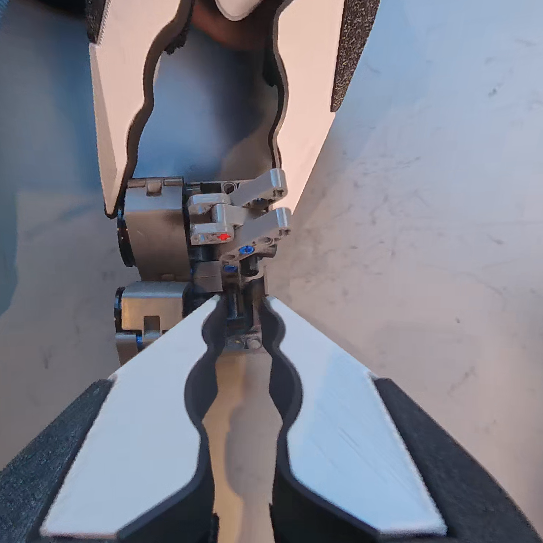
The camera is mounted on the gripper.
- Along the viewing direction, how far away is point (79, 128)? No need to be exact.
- 26cm
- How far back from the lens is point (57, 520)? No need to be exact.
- 6cm
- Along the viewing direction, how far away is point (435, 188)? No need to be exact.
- 22cm
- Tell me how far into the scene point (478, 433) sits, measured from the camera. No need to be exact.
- 17cm
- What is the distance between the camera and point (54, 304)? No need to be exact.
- 21cm
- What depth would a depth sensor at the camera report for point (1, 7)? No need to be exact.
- 32cm
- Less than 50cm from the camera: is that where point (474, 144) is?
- Yep
